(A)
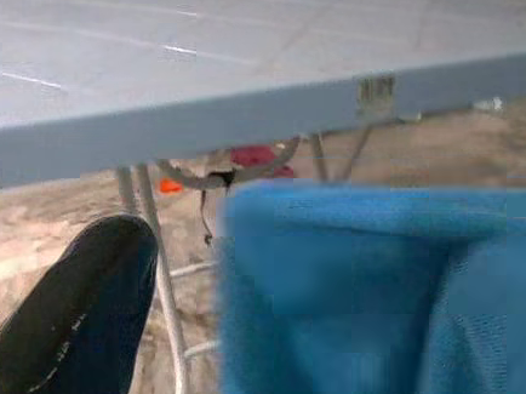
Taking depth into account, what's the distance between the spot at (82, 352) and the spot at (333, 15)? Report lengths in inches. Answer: approx. 20.8 inches
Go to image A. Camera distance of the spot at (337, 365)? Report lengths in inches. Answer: approx. 4.7 inches
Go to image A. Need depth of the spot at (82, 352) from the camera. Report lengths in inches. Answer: approx. 2.7 inches
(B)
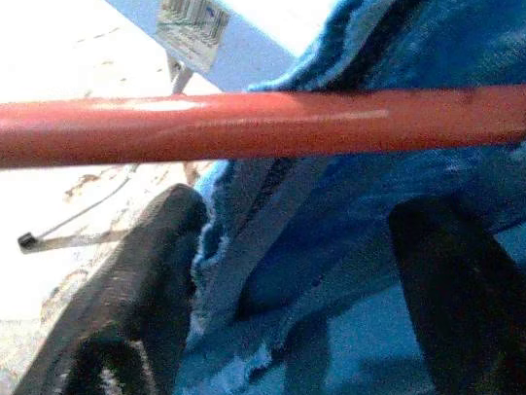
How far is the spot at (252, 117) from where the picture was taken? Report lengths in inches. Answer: approx. 2.2 inches
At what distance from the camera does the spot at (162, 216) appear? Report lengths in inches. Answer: approx. 3.0 inches
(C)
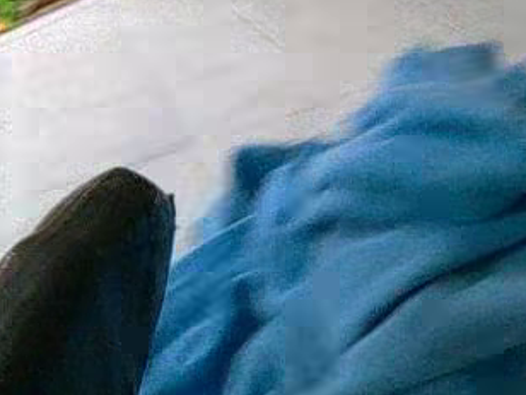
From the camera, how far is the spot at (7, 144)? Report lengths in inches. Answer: approx. 17.1 inches
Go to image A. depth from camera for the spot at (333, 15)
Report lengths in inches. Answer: approx. 21.2 inches
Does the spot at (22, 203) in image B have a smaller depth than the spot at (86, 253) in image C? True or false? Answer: false
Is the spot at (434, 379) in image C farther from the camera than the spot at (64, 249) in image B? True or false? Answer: false
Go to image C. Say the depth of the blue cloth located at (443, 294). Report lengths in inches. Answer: approx. 5.6 inches
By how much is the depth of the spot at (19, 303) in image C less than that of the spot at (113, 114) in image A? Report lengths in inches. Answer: 10.4 inches
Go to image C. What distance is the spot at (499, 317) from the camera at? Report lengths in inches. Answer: approx. 5.4 inches
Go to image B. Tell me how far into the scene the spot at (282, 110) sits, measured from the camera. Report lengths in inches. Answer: approx. 2.2 inches
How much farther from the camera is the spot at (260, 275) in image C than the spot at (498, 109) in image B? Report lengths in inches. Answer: 5.9 inches
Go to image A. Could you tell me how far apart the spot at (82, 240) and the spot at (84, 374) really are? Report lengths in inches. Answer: approx. 1.1 inches
